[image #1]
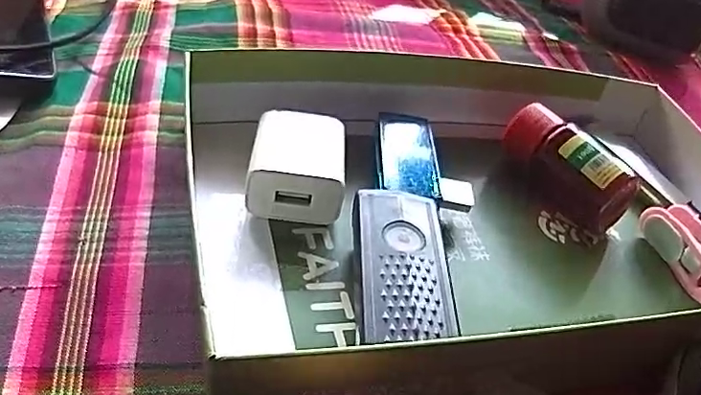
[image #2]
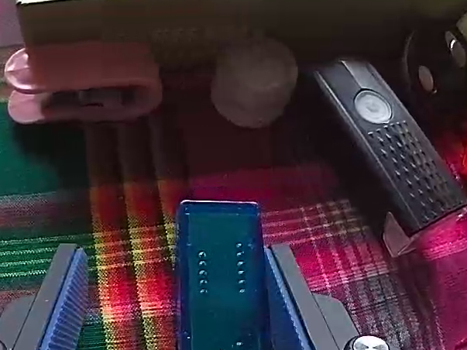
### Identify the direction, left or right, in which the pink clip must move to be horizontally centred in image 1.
Left.

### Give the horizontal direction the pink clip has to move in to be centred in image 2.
Right.

